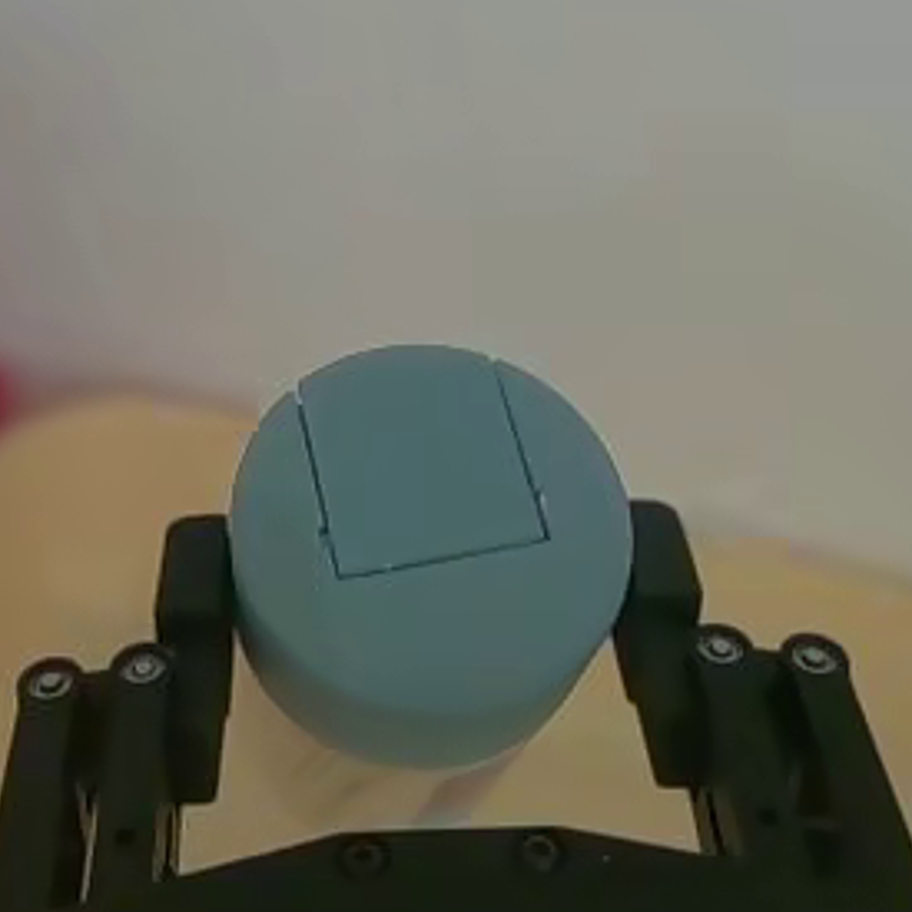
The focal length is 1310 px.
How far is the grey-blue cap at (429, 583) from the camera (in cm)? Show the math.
Actual size ≈ 5.3 cm
Edges: (429, 346), (429, 767)
Size in pixels = 767 - 346 = 421 px
Distance from the camera = focal length × actual size / size in pixels = 1310 × 5.3 / 421 = 16.5 cm
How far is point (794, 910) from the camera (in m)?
0.104
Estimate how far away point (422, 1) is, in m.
0.324
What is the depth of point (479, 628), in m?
0.156
